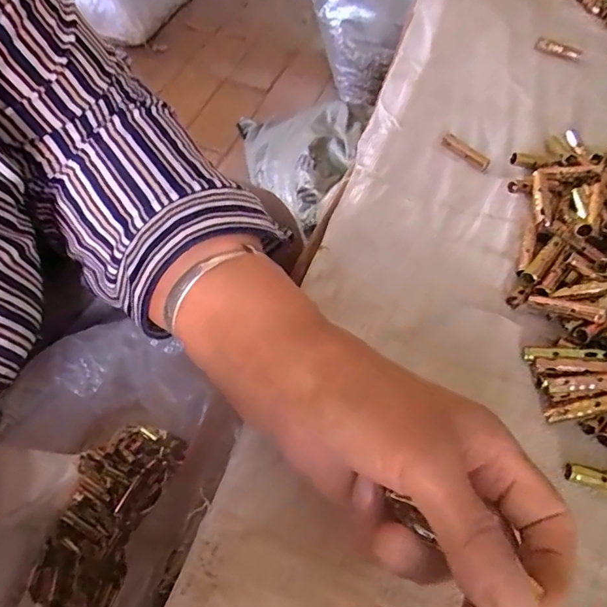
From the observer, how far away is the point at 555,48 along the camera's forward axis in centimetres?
45.4

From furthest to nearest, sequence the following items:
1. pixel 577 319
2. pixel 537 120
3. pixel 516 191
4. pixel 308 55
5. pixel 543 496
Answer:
pixel 308 55 > pixel 537 120 > pixel 516 191 > pixel 577 319 > pixel 543 496

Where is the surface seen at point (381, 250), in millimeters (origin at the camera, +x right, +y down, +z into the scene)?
(50, -34, 317)

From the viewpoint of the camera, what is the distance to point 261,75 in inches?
51.27

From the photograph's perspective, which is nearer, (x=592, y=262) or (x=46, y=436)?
(x=592, y=262)

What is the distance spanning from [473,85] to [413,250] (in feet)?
0.678

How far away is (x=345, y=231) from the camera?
32.0 centimetres

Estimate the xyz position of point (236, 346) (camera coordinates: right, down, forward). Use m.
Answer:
(-0.030, 0.019, 0.218)

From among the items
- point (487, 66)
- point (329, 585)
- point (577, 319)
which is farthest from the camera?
point (487, 66)

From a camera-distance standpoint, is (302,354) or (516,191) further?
(516,191)

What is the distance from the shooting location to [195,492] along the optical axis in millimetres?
240

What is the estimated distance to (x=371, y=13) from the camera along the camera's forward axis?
1077mm

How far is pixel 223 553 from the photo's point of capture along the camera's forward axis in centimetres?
21.6

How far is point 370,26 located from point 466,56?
0.806 meters

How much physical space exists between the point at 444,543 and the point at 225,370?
0.114 meters

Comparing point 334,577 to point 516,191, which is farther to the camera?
point 516,191

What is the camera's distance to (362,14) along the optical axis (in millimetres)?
1094

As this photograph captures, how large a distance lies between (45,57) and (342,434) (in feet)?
0.687

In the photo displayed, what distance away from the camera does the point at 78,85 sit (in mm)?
244

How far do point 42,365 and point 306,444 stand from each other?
209mm

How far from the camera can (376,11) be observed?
43.81 inches

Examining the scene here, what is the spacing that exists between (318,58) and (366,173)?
115.7 cm

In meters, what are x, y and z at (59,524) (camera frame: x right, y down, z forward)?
(-0.226, 0.205, 0.448)
